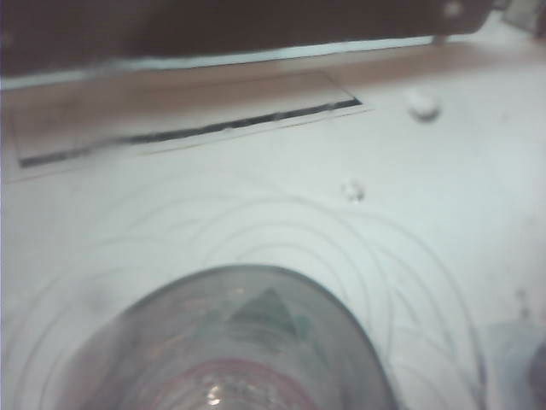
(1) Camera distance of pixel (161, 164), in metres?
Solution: Around 0.341 metres
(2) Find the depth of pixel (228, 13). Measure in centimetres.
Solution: Around 44.9 centimetres
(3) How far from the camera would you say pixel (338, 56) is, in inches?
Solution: Around 23.2 inches
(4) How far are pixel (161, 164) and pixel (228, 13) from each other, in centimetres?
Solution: Around 22.0 centimetres
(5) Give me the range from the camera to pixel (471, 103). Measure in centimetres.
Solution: Around 53.3 centimetres
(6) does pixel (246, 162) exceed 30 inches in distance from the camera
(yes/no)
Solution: No
